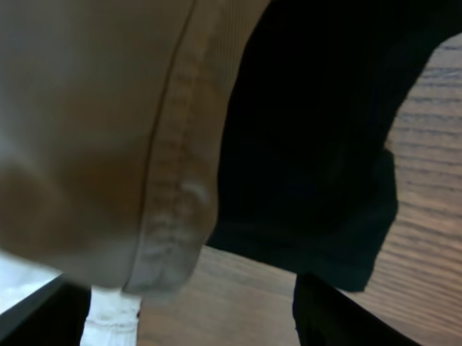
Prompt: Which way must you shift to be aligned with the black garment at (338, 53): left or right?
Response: That's right.

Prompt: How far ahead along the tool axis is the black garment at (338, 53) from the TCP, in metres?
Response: 0.046m.

